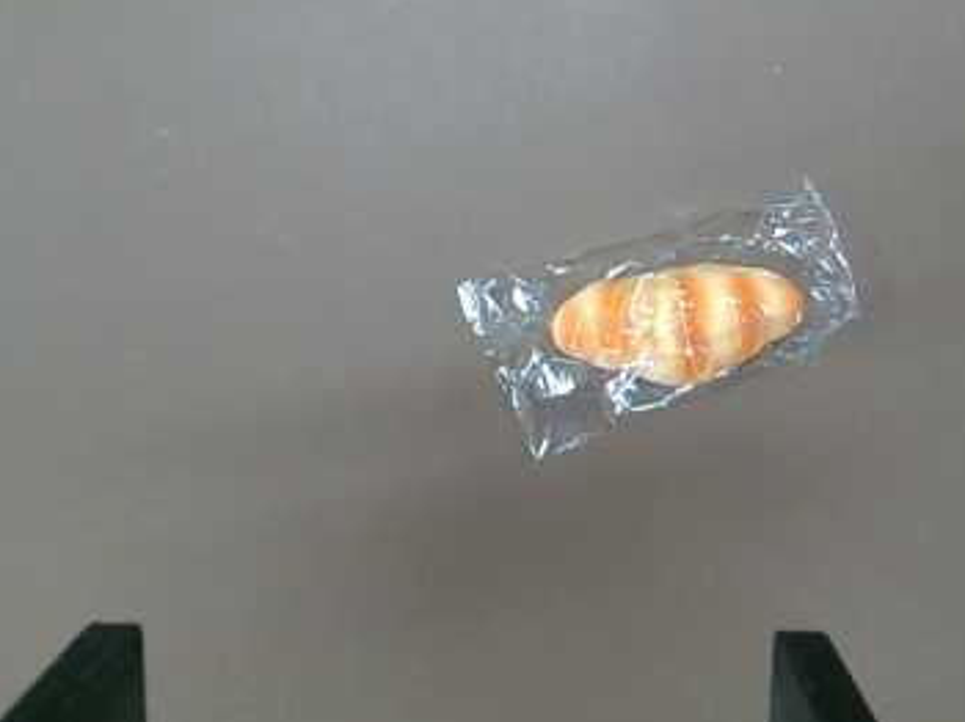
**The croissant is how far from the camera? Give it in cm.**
55.7

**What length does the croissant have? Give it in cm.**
13.1

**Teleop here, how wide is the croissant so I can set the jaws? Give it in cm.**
6.0

